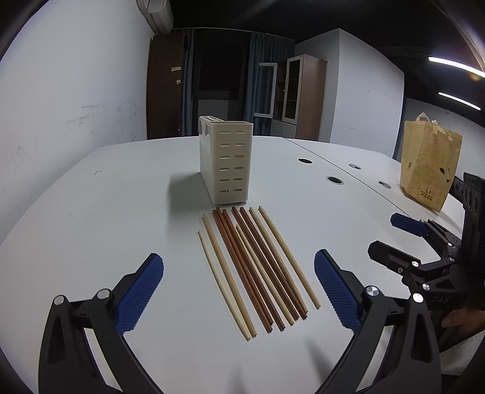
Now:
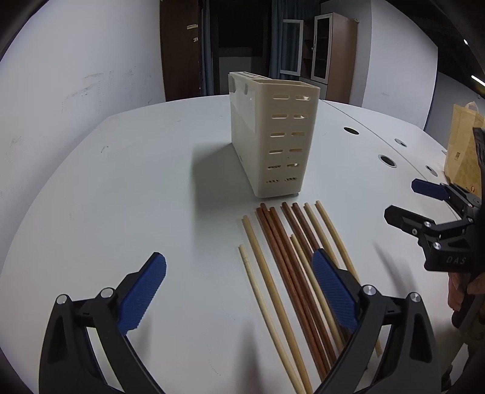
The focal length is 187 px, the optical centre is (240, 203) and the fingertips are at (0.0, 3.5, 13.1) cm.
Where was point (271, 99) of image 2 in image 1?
[219, 133]
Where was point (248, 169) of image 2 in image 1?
[209, 186]
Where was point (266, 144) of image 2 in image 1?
[217, 164]
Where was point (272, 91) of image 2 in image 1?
[220, 129]
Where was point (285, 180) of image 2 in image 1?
[233, 190]
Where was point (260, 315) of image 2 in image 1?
[214, 281]
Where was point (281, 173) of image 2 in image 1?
[230, 185]
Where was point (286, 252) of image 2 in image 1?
[233, 237]
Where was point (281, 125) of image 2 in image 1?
[227, 150]
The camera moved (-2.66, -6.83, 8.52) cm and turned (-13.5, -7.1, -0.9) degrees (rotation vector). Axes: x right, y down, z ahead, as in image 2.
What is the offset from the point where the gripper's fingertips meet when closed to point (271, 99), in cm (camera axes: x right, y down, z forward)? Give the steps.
Match in image 1: (219, 133)
Lens distortion: too large to triangulate
Depth ≈ 16.3 cm
Right of the camera ≈ 3.2 cm
Down from the camera ≈ -10.3 cm
Offset = (right, down, depth) - fingertips = (3.2, -10.3, 16.3) - (0.0, 3.5, 13.1) = (3.2, -13.8, 3.2) cm
Between the fingers? no
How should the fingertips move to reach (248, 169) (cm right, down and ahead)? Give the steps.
Match in image 1: (209, 186)
Lens distortion: small
Corrected for the turn = (209, 186) rotated by (13.5, 7.1, 0.9) degrees = (232, 140)
Disparity in y = 140 - 169 = -29 px
Pixels from centre = 140 - 203 = -63 px
Depth = (focal length * move down - pixels from centre * move ahead) / disparity = (187 * (-6.83) - (-63) * 8.52) / (-29) = (-1277.21 - (-536.76)) / (-29) = -740.45 / (-29) = 25.5 cm
Right of the camera = (x - centre x) * depth / focal length = (248 - 240) * 25.5 / 187 = 1.1 cm
Down from the camera = (y - centre y) * depth / focal length = (169 - 203) * 25.5 / 187 = -4.6 cm
Offset = (right, down, depth) - fingertips = (1.1, -4.6, 25.5) - (0.0, 3.5, 13.1) = (1.1, -8.1, 12.4) cm
Between the fingers? no
